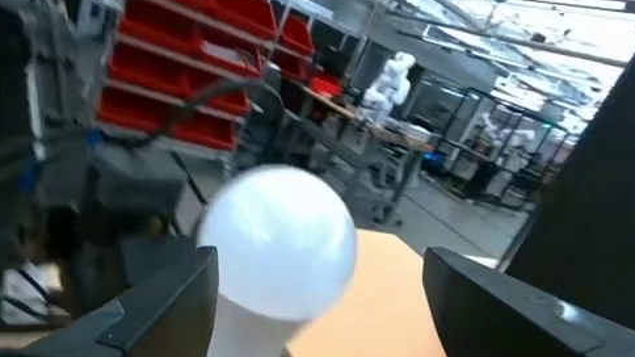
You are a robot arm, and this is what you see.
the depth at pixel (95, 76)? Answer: 300.9 cm
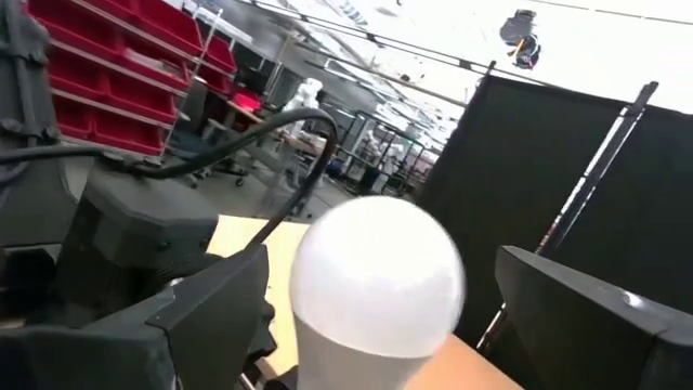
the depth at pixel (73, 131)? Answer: 268.8 cm
